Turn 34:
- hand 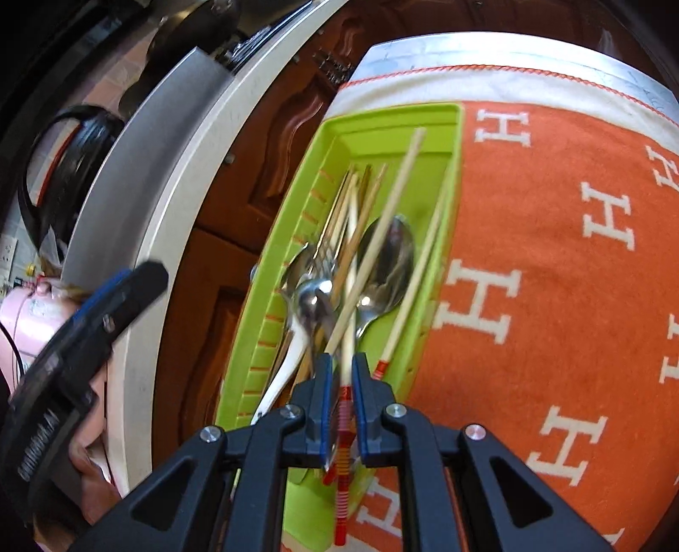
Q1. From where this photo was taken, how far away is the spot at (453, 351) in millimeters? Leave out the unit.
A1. 138

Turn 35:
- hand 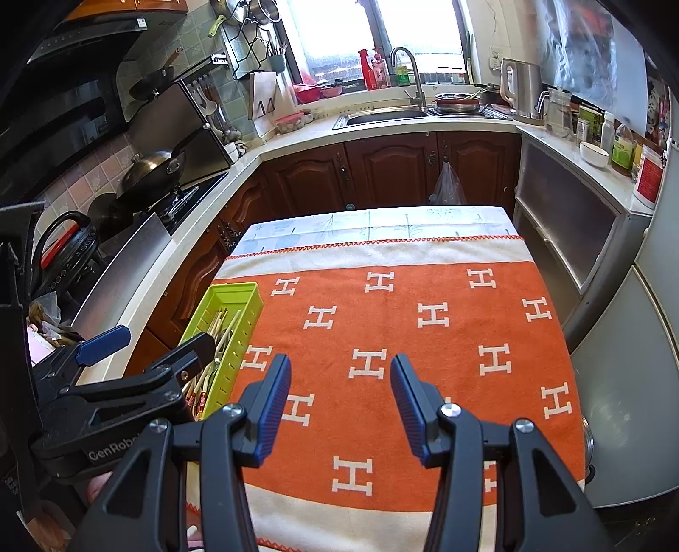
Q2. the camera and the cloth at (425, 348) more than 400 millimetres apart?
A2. No.

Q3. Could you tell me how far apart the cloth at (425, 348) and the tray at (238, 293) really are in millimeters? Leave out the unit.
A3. 333

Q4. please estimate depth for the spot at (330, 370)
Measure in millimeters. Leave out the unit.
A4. 341

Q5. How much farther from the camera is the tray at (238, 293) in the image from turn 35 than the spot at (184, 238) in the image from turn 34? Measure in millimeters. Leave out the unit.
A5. 228

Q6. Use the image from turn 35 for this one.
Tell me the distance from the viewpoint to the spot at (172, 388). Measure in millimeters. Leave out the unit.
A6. 90

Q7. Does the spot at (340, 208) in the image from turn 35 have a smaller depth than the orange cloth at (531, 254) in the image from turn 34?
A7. No.

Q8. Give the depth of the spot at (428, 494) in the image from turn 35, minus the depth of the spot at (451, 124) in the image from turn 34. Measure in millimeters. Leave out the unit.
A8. 66

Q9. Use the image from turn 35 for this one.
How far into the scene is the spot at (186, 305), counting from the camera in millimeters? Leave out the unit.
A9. 562

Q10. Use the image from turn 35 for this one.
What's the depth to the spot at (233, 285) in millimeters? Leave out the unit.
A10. 444

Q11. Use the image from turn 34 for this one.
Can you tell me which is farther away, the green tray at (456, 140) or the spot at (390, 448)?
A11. green tray at (456, 140)

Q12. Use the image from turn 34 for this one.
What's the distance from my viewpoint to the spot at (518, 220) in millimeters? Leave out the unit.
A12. 132

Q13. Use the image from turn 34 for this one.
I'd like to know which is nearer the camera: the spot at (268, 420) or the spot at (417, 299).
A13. spot at (268, 420)

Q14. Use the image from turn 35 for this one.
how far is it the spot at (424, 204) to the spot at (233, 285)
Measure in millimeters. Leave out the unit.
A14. 890

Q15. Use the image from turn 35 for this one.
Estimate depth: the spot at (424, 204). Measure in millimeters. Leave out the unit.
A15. 1034

